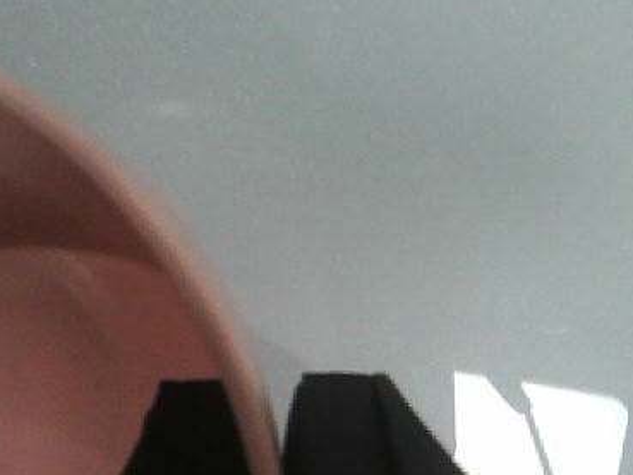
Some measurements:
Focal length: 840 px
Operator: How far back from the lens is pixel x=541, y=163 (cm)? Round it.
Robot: About 20 centimeters
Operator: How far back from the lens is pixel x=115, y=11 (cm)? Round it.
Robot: About 20 centimeters
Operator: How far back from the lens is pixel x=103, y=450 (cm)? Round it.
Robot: About 16 centimeters
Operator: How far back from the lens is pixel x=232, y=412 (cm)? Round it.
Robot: About 10 centimeters
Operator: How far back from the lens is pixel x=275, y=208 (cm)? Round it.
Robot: About 20 centimeters
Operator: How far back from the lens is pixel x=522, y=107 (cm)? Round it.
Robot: About 20 centimeters
